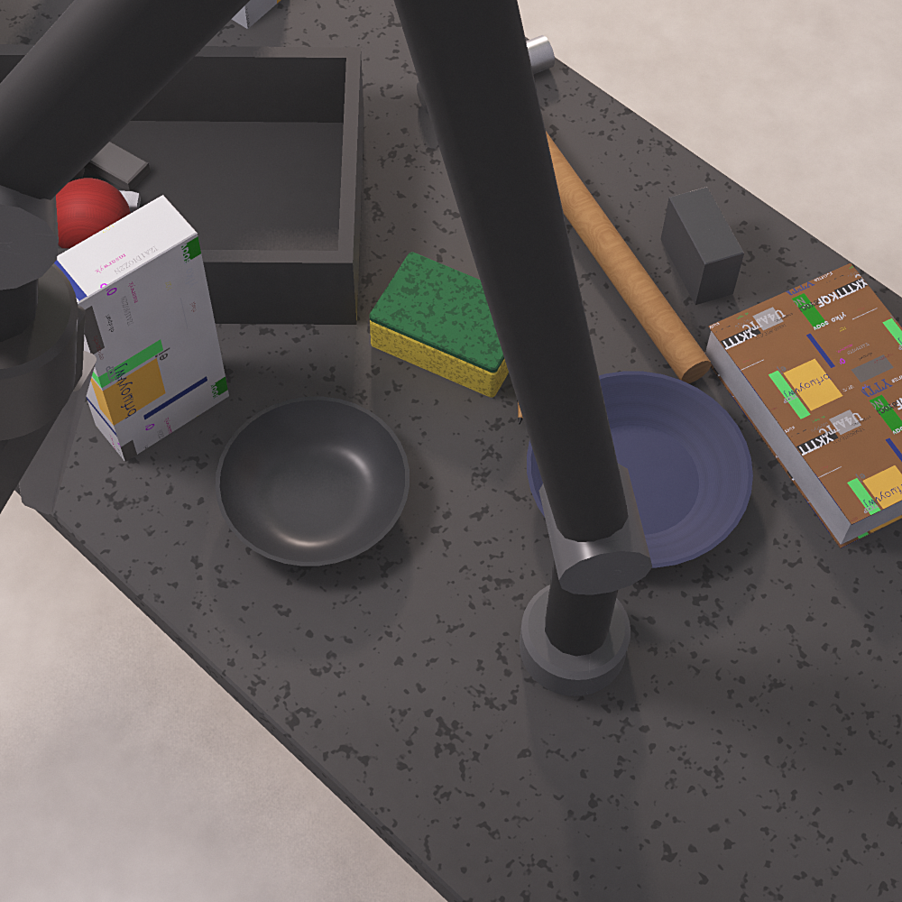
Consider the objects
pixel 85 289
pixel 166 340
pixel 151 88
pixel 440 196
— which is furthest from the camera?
pixel 440 196

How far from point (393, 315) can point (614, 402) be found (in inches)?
6.57

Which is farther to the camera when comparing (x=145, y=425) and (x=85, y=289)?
(x=145, y=425)

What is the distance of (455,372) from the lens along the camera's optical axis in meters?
1.17

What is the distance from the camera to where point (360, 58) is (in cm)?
123.9

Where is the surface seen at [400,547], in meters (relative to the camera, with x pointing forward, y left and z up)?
(1.118, 0.034, -0.065)

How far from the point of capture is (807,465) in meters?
1.12

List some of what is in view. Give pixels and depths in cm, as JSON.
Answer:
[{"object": "block", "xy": [119, 167], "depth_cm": 125.8}, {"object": "box", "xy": [146, 326], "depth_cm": 104.9}]

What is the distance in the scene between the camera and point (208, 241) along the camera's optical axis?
1.24m

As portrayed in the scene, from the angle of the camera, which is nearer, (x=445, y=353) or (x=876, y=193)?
(x=445, y=353)

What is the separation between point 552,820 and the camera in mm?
1025

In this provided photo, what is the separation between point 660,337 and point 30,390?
0.60 metres

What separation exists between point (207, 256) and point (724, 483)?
1.273 ft

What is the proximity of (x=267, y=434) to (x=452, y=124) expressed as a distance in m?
0.57

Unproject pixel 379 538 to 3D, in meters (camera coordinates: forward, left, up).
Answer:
(1.091, 0.047, -0.058)

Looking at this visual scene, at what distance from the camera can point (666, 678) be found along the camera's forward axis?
3.520 feet

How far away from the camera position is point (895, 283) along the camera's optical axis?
6.719ft

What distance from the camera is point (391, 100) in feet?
4.32
